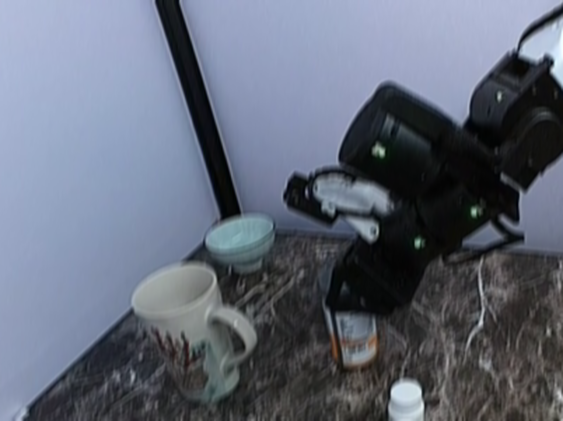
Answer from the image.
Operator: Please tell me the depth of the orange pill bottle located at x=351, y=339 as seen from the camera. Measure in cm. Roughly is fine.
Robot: 48
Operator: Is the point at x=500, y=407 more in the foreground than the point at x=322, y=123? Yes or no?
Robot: Yes
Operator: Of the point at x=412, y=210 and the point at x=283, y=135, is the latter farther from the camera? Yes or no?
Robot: Yes
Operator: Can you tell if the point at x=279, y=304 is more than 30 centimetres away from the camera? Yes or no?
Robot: Yes
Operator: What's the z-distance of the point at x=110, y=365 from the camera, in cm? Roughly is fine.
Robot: 59
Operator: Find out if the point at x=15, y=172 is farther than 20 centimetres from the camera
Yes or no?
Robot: Yes
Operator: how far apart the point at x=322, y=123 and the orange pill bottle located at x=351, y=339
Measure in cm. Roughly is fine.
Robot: 40
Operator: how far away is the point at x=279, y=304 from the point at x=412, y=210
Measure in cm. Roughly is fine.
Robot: 33
